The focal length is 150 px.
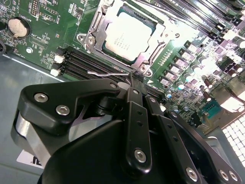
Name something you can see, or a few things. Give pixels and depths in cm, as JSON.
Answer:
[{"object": "lever", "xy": [114, 74], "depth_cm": 19.7}]

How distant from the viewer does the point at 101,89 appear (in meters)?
0.103

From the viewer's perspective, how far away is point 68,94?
8.4cm

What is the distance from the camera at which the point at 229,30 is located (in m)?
0.148

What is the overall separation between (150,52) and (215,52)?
7.6 cm

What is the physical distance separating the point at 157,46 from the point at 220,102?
10.5 centimetres

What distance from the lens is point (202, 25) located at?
0.158m

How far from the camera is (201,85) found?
20.2 cm

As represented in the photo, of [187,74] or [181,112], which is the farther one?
[181,112]

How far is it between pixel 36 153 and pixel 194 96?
0.667 ft

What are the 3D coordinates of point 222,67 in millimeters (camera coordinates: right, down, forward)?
(122, -29, 181)

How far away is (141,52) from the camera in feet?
0.570

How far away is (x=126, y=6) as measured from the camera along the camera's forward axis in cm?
15.0

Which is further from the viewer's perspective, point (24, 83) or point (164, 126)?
point (24, 83)

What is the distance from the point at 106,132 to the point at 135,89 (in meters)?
0.059

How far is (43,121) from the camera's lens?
2.68 inches

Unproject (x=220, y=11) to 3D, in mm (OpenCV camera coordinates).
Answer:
(99, -79, 150)
